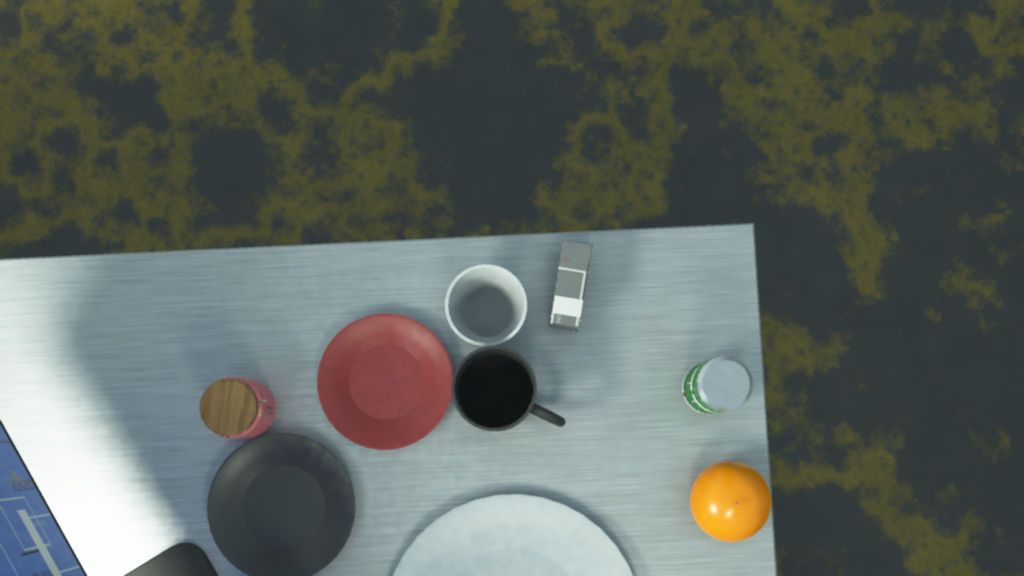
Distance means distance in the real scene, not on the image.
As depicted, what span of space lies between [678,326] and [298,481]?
425 millimetres

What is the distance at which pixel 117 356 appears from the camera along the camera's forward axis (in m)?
1.485

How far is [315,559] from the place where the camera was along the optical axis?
4.750ft

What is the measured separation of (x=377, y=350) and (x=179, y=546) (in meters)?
0.284

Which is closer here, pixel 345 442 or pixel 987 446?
pixel 345 442

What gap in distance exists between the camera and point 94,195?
212.3cm

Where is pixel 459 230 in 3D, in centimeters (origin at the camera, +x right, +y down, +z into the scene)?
(-7.8, -8.5, 211.5)

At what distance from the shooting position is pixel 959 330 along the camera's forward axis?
2097 mm

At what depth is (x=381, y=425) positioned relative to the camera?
1469 millimetres

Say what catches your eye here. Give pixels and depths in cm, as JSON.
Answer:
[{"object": "mug", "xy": [497, 390], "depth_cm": 147.6}, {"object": "plate", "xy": [385, 382], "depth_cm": 147.7}]

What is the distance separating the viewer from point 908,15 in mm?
2145

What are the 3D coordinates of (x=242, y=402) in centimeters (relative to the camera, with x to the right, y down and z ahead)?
(-26.0, 11.1, 137.6)

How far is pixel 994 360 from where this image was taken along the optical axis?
6.863 feet

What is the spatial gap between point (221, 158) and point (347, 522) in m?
0.849

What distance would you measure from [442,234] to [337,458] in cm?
71.3

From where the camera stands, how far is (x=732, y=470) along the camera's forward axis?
1.409 metres

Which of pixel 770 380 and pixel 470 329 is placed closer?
pixel 470 329
